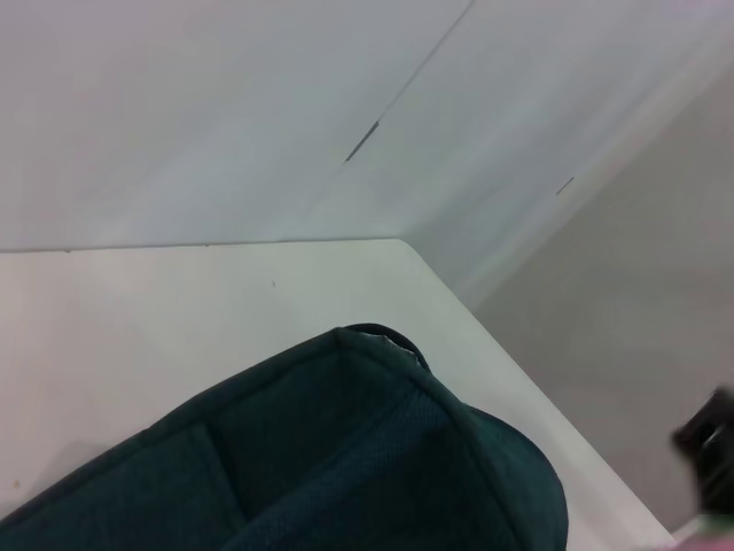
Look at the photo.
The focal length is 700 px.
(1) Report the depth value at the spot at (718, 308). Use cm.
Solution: 141 cm.
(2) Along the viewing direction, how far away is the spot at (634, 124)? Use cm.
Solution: 119 cm.
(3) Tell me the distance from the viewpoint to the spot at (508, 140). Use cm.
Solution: 83 cm.
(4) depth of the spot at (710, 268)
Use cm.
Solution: 141 cm.
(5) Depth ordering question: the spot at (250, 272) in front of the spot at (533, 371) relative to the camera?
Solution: Yes.
